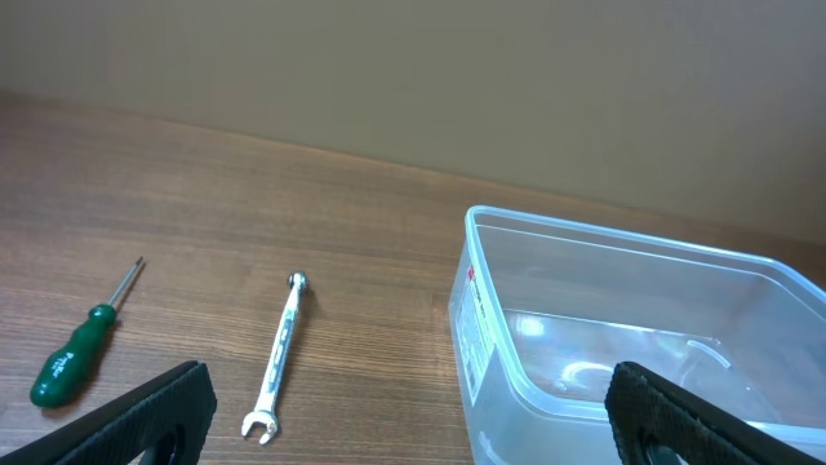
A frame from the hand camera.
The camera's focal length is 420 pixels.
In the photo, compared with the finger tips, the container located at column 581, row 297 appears higher.
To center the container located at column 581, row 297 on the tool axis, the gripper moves 6 inches to the right and 6 inches down.
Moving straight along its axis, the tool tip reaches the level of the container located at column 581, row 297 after 10 inches.
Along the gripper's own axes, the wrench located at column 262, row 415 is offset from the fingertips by 4 inches to the left, 5 inches down and 4 inches forward.
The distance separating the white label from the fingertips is 7 inches.
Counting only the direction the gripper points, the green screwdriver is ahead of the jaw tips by 4 inches.
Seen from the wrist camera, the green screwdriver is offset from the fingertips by 8 inches to the left.
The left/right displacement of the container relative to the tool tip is 6 inches to the right.
